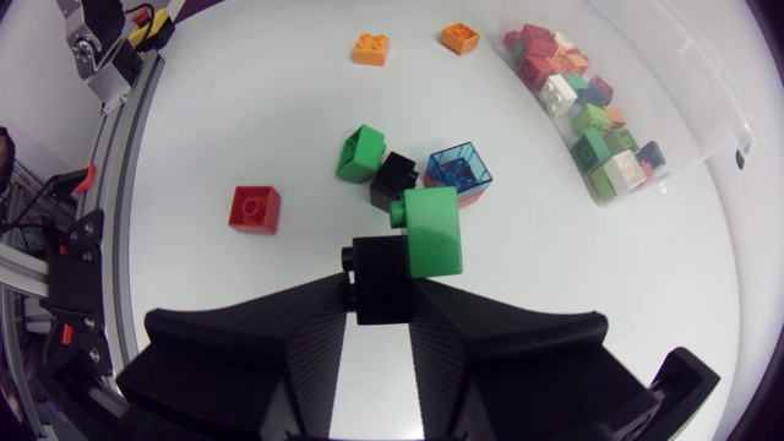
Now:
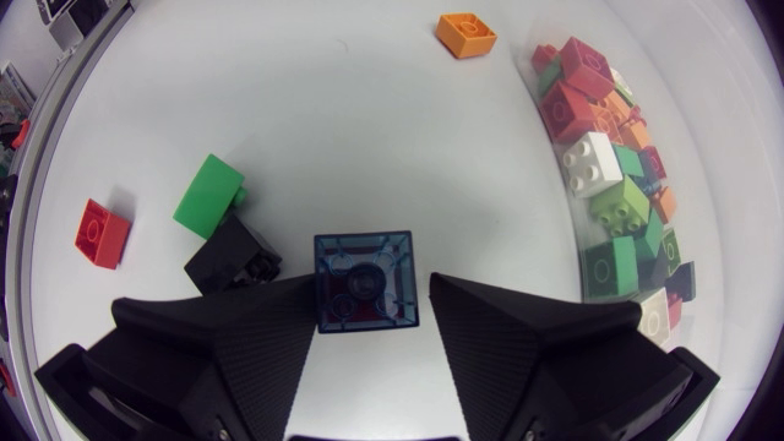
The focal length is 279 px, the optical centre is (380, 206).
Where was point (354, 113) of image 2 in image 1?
[416, 98]
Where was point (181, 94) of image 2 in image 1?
[282, 109]
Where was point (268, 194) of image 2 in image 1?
[387, 151]
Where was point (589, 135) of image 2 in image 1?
[549, 77]
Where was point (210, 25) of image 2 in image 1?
[270, 60]
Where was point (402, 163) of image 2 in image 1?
[454, 119]
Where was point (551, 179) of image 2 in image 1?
[537, 111]
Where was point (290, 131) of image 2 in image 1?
[383, 115]
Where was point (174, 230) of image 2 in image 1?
[324, 190]
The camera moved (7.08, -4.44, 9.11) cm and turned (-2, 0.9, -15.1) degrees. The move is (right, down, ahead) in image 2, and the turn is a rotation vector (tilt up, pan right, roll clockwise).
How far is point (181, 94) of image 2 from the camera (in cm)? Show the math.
Match in image 1: (282, 109)
Lens distortion: too large to triangulate
Estimated depth ≈ 14.9 cm
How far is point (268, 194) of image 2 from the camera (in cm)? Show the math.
Match in image 1: (387, 151)
Lens distortion: small
Without the rotation = (387, 151) rotated by (2, -0.9, 15.1) degrees = (398, 144)
Disparity in x = 398 - 268 = 130 px
Pixels from centre = 398 - 380 = 18 px
Depth = (focal length · move right - pixels from centre · move ahead) / disparity = (279 · 7.08 - 18 · 9.11) / 130 = (1975.32 - 163.98) / 130 = 1811.34 / 130 = 13.9 cm
